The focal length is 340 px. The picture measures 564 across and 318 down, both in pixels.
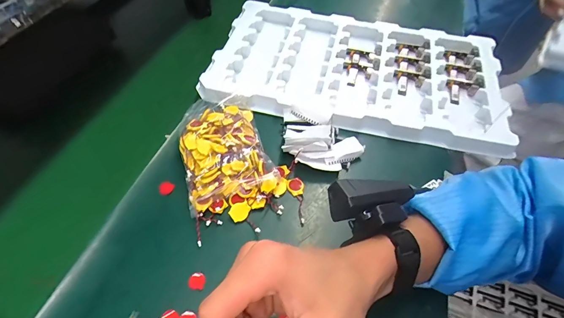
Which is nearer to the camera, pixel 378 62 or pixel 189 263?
pixel 189 263

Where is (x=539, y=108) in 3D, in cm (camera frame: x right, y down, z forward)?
(55.9, -11.0, 73.4)

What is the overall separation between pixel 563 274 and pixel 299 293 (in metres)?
0.261

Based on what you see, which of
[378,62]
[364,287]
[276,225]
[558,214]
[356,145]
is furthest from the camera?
[378,62]

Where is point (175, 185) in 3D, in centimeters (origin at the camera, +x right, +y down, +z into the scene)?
(-12.7, 3.1, 40.3)

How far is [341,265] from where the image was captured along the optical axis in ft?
0.760

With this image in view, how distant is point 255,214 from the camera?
38.0cm

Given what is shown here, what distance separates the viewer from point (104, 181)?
17.59 inches

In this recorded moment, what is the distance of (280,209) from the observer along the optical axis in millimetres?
383

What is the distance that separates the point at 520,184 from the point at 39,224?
53.1 cm

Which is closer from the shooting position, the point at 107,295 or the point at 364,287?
the point at 364,287

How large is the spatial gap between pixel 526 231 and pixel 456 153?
0.156 m

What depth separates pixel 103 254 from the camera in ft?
1.112

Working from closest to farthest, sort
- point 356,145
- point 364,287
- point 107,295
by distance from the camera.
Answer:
1. point 364,287
2. point 107,295
3. point 356,145

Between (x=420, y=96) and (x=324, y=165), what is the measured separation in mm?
206

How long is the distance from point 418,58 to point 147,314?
1.745 feet

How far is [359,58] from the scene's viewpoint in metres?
0.559

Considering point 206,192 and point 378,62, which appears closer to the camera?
point 206,192

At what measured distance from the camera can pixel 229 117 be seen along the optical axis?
450 mm

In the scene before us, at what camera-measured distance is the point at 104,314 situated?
0.312 meters

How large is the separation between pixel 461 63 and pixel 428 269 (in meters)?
0.407

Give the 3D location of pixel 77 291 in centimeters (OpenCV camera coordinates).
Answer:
(-19.1, 12.4, 31.6)

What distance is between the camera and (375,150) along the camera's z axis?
452 millimetres
